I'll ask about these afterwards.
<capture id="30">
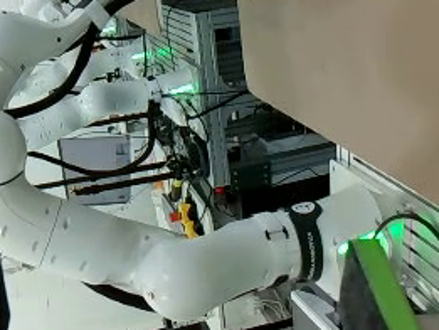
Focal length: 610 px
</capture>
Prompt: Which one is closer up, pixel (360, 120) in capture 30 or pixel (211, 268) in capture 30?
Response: Pixel (360, 120) in capture 30.

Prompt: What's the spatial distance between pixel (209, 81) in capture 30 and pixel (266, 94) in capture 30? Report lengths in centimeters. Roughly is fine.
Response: 95 centimetres.

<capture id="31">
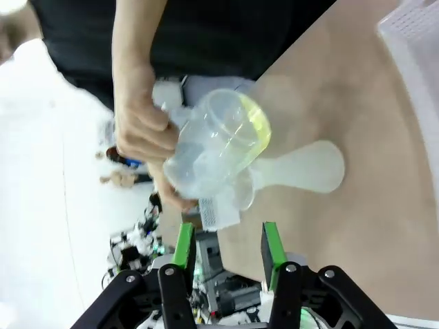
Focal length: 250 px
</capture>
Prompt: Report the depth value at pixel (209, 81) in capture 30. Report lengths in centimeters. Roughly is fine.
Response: 192 centimetres.

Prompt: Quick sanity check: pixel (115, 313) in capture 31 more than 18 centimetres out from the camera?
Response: No.

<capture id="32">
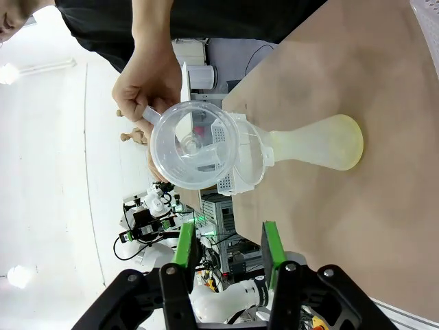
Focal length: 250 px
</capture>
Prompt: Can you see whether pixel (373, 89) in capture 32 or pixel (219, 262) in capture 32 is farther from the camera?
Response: Pixel (219, 262) in capture 32.

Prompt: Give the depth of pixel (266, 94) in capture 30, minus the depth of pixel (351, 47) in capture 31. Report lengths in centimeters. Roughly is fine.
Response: 60 centimetres.

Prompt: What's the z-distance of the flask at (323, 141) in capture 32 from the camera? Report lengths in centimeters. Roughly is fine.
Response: 37 centimetres.

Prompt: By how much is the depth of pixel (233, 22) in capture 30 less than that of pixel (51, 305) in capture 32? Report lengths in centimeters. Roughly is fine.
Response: 152 centimetres.

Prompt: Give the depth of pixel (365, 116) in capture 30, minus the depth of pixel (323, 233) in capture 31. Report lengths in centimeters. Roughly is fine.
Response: 19 centimetres.

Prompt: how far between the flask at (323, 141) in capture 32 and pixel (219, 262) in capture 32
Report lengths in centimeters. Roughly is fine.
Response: 179 centimetres.

